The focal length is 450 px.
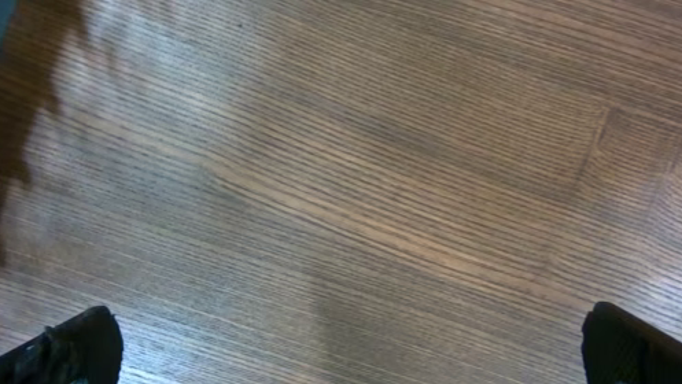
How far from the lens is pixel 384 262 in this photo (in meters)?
0.207

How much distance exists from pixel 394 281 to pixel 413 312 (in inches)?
0.66

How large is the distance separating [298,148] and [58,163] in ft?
0.371

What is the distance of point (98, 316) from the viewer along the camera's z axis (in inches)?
3.48

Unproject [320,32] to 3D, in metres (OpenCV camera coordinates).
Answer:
(-0.009, -0.074, 0.203)

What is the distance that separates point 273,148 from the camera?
206mm

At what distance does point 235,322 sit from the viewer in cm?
21.1

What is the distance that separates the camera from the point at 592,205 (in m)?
0.203

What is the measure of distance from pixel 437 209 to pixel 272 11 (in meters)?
0.119

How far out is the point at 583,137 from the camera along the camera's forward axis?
20.1cm

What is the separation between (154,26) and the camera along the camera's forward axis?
0.206 meters

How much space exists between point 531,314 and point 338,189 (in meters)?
0.107

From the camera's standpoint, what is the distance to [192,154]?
0.208 metres

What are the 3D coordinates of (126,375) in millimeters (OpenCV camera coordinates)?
(-101, 86, 214)

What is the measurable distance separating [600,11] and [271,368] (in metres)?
0.225

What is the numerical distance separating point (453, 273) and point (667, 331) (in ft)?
0.340

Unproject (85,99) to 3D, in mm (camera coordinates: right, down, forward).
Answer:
(-119, -43, 208)

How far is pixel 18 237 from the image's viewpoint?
21.2 centimetres
